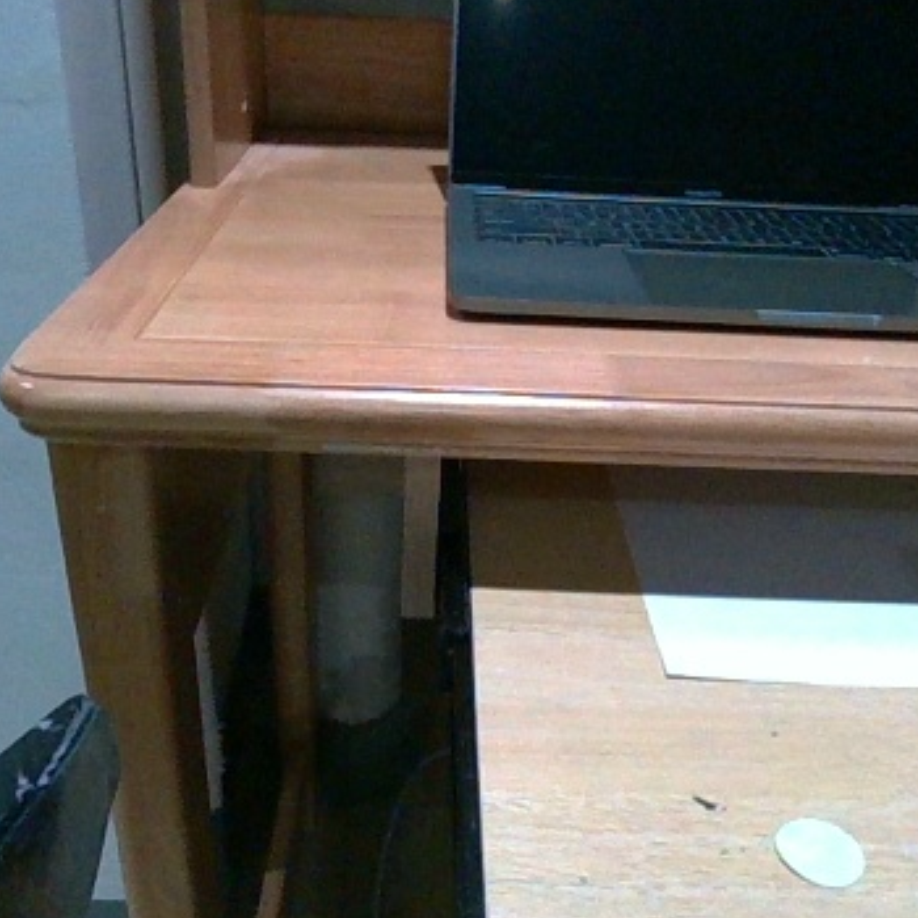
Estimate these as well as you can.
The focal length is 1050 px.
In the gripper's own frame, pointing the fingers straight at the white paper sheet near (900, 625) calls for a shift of 158 millimeters to the right and 157 millimeters down.
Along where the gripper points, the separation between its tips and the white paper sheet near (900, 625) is 238 millimeters.
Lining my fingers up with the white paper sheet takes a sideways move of 158 millimeters to the right.
